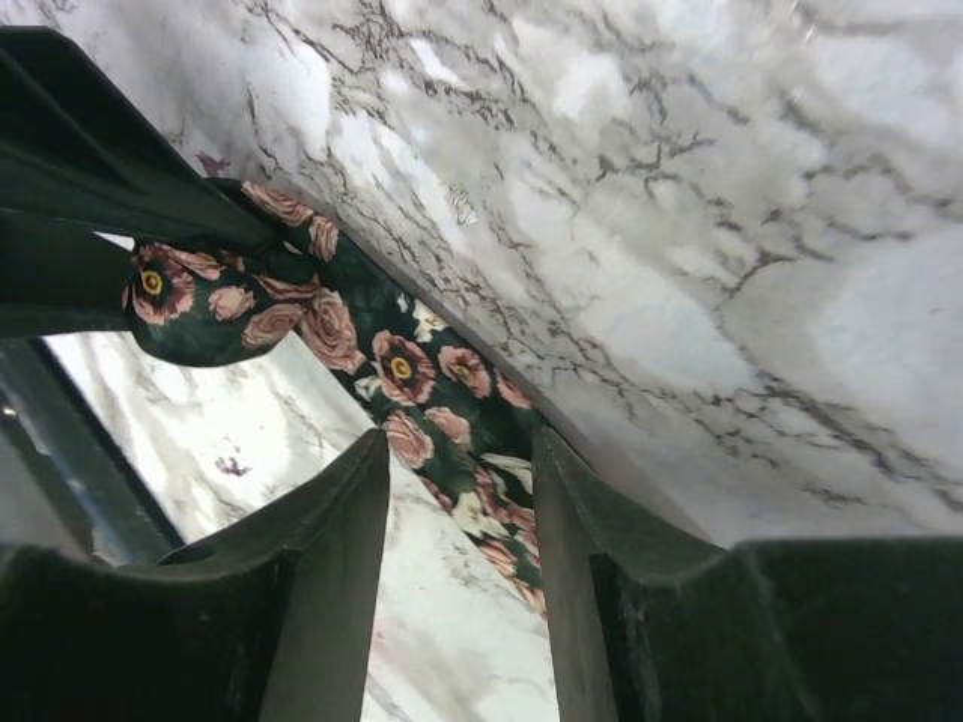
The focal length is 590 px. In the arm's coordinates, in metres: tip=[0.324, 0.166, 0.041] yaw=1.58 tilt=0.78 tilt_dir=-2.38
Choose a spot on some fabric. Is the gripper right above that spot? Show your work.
Fabric: at (208, 307)
Going straight down, the gripper lands at: (515, 407)
Gap right in the image ≈ -0.074 m
Gap up in the image ≈ 0.029 m
Image right, in the arm's axes = (cos(yaw), sin(yaw)) = (cos(1.58), sin(1.58)) = (-0.009, 1.000)
Image up, in the arm's axes = (-sin(yaw), cos(yaw)) = (-1.000, -0.009)
Move = gap right * image right + gap up * image up = -0.074 * (-0.009, 1.000) + 0.029 * (-1.000, -0.009) = (-0.028, -0.074) m
Goal = tip + move = (0.324, 0.166) + (-0.028, -0.074) = (0.296, 0.092) m
Length of the move = sqrt((-0.028)^2 + (-0.074)^2) = 0.079 m
Lined up (within 0.02 m)? 0.079 >= 0.02, so no
